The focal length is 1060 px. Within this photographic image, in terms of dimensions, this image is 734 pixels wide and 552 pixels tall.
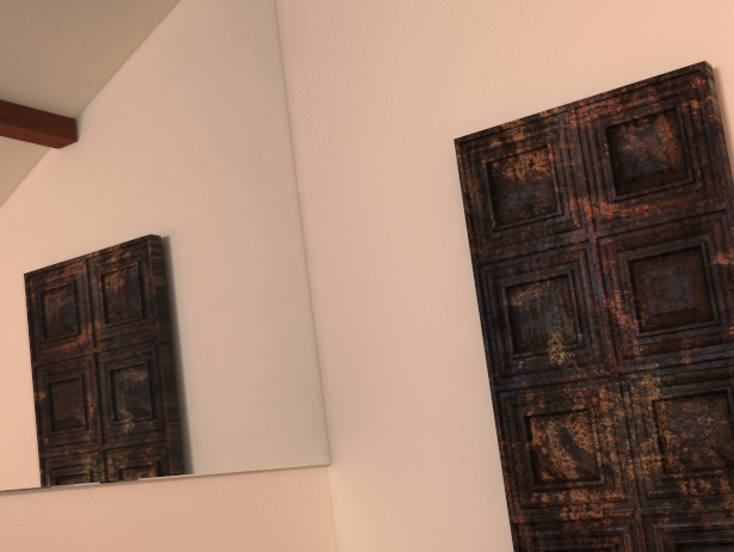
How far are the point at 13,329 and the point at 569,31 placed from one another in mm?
1484

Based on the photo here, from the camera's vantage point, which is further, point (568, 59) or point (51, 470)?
point (568, 59)

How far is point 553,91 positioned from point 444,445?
923mm

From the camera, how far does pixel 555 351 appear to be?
8.12ft

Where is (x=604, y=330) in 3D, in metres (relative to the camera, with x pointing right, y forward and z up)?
(0.54, 2.40, -0.12)

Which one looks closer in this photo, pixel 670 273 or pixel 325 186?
pixel 670 273

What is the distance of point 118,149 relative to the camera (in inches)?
99.6

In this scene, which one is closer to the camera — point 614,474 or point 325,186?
point 614,474

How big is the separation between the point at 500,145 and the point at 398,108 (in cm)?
39

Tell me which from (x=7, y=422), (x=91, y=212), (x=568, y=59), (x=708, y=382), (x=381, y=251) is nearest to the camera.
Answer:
(x=7, y=422)

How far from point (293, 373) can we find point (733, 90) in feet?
4.27

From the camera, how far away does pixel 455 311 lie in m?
2.72

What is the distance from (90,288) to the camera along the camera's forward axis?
7.71 ft

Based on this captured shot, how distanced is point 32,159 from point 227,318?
25.1 inches

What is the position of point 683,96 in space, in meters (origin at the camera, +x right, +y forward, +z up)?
(0.70, 2.38, 0.40)

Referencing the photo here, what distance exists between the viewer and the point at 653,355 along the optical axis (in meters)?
2.34

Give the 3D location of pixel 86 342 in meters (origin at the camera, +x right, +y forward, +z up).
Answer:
(-0.61, 2.30, -0.15)

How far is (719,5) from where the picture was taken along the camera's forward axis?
2421 millimetres

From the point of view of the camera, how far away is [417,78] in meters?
2.88

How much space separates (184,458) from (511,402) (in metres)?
0.79

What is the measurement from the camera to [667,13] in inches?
98.0

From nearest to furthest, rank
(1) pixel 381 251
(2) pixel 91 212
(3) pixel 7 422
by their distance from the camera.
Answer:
(3) pixel 7 422 → (2) pixel 91 212 → (1) pixel 381 251

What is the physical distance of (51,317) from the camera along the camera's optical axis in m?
2.24
